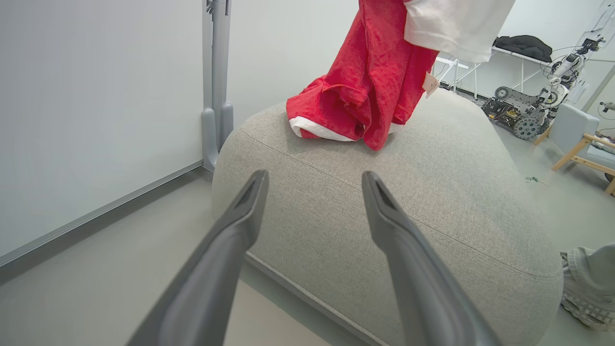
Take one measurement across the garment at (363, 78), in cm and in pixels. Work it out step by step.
Physical size: about 13.2 cm
Opposite edges: (336, 59), (411, 113)
Size in the image = sqrt((411 - 336)^2 + (113 - 59)^2) = 92 px
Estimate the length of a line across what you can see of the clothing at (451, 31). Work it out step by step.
Physical size: about 10.9 cm
Opposite edges: (404, 31), (498, 31)
Size in the image = 498 - 404 = 94 px
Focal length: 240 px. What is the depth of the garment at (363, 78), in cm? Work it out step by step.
Depth = focal length * physical size / size in the image = 240 * 13.2 / 92 = 34.4 cm
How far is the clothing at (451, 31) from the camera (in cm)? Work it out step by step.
Depth = focal length * physical size / size in the image = 240 * 10.9 / 94 = 27.8 cm
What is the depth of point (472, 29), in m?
0.267
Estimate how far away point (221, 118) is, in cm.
68.4
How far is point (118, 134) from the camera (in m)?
0.457
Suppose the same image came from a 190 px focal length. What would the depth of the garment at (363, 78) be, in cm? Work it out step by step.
Depth = focal length * physical size / size in the image = 190 * 13.2 / 92 = 27.3 cm
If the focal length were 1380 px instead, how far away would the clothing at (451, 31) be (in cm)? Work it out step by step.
Depth = focal length * physical size / size in the image = 1380 * 10.9 / 94 = 160.0 cm
